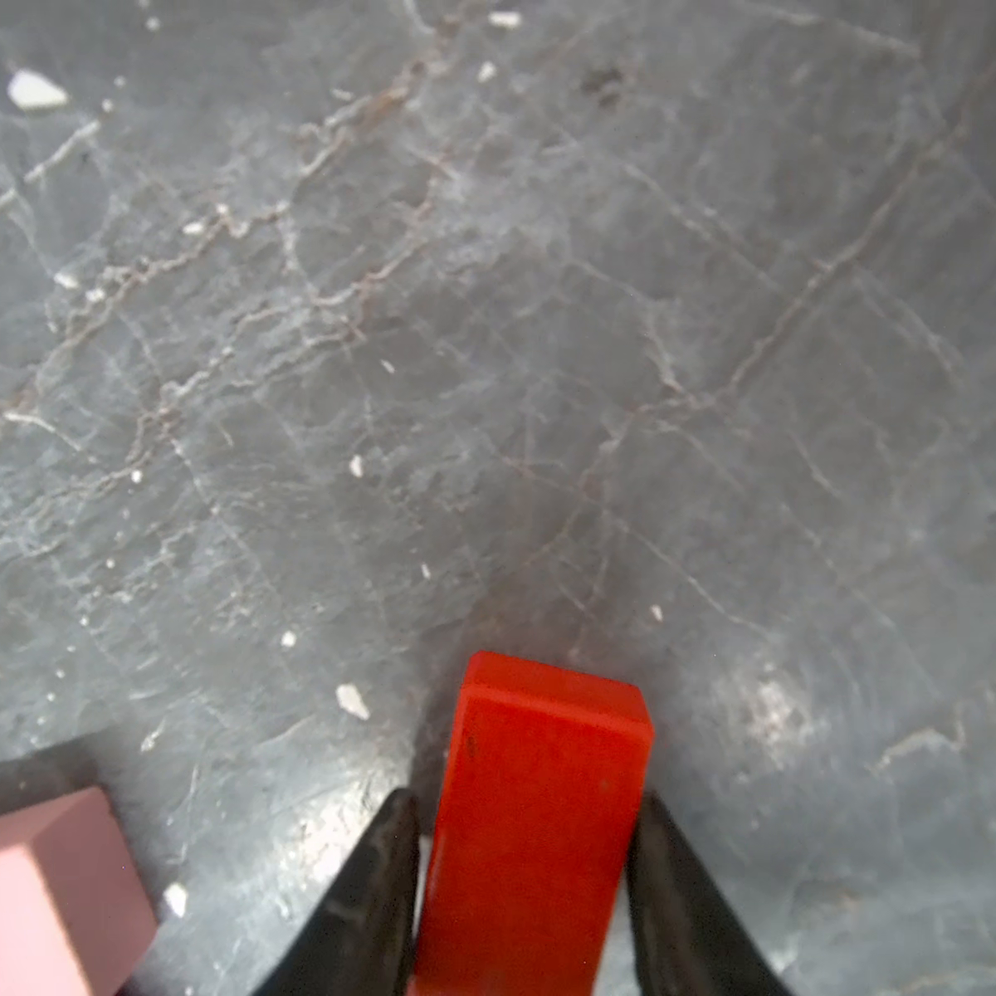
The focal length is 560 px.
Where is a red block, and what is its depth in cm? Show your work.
Pixel: (550, 744)
Endpoints: (437, 821), (625, 855)
Size in the image = √((625 - 437)² + (855 - 821)²) = 191 px
Real size ≈ 2.8 cm
Distance from the camera = focal length × real size / size in the image = 560 × 2.8 / 191 = 8.2 cm
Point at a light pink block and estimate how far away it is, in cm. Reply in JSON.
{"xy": [7, 907], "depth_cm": 8.9}
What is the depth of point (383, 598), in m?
0.095
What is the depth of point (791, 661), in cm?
9.2
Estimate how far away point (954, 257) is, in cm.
8.4
